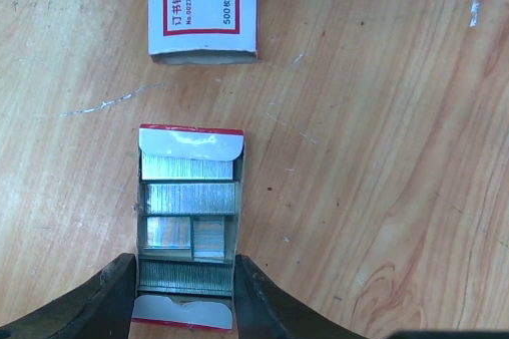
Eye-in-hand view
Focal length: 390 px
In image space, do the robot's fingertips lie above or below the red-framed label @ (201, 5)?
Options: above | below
below
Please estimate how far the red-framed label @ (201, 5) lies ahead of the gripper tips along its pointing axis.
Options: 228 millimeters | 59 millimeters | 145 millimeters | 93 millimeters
59 millimeters
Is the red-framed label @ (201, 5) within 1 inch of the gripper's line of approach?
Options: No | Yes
No
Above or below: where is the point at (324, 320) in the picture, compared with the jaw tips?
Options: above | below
below
